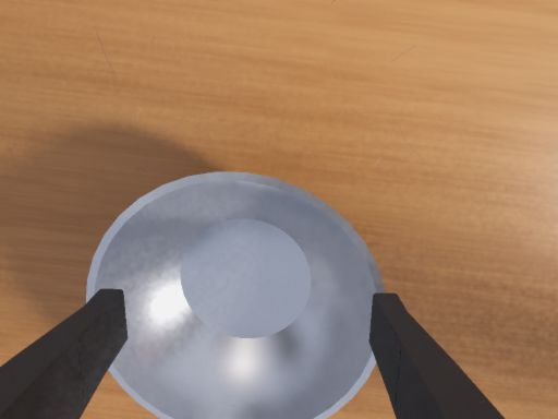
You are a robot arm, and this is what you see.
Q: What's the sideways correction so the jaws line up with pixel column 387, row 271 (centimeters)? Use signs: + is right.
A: 5.9
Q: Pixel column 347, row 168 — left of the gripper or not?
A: No
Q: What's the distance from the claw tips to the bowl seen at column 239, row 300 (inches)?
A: 1.8
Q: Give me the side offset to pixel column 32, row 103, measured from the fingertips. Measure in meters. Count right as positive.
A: -0.091
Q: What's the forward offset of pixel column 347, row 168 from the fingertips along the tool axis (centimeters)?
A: 4.2
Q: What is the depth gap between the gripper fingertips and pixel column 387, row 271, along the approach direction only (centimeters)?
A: 4.2
